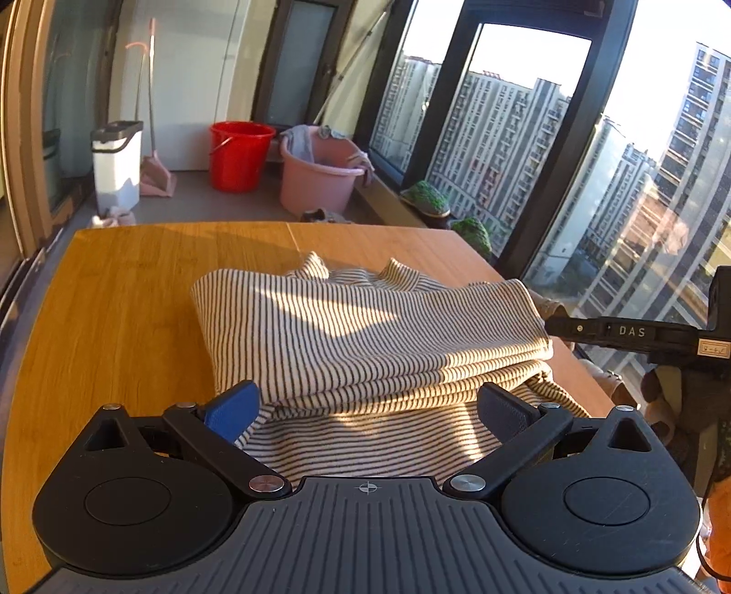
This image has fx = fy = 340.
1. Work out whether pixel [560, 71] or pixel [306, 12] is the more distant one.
pixel [306, 12]
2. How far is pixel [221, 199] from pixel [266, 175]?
~398 millimetres
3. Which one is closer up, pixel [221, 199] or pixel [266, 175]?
pixel [221, 199]
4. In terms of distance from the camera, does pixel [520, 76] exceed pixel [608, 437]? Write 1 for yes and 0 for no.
1
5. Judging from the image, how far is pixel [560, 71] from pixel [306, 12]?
~1447 millimetres
